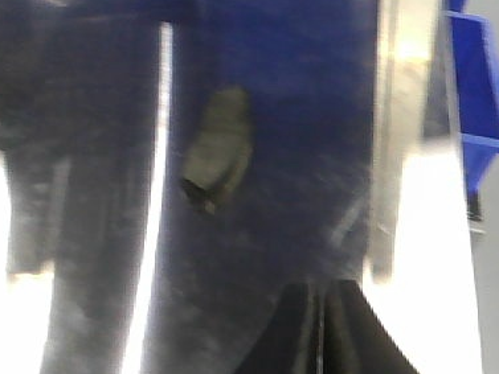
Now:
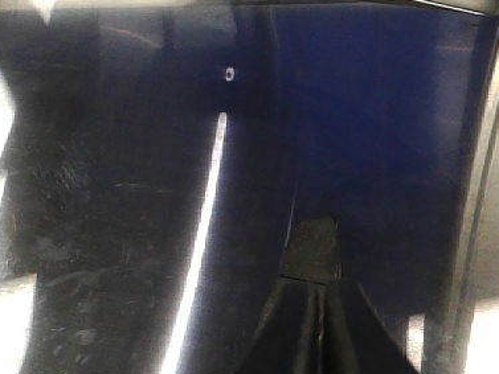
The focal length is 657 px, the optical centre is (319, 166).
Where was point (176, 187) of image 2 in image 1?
[109, 78]
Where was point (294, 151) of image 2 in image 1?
[210, 46]
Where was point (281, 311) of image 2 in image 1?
on the gripper
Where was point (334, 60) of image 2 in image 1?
out of view
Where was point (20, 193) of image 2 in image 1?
out of view
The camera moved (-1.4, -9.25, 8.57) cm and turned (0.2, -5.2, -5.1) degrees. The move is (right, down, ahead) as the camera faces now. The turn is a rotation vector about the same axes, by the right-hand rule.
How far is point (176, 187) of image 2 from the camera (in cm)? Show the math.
Same point in image 1: (109, 78)
Lens distortion: small
With the camera's turn undone = (109, 78) rotated by (-0.2, 5.2, 5.1) degrees = (181, 67)
Shift in y = 67 - 187 = -120 px
Pixels from centre = 67 - 166 = -99 px
Depth = (focal length * move down - pixels from centre * move ahead) / shift = (657 * (-9.25) - (-99) * 8.57) / (-120) = (-6077.25 - (-848.43)) / (-120) = -5228.82 / (-120) = 43.6 cm
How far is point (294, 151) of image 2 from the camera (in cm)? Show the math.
Same point in image 1: (210, 46)
Lens distortion: small
With the camera's turn undone = (210, 46) rotated by (-0.2, 5.2, 5.1) degrees = (281, 43)
Shift in y = 43 - 151 = -108 px
Pixels from centre = 43 - 166 = -123 px
Depth = (focal length * move down - pixels from centre * move ahead) / shift = (657 * (-9.25) - (-123) * 8.57) / (-108) = (-6077.25 - (-1054.11)) / (-108) = -5023.14 / (-108) = 46.5 cm
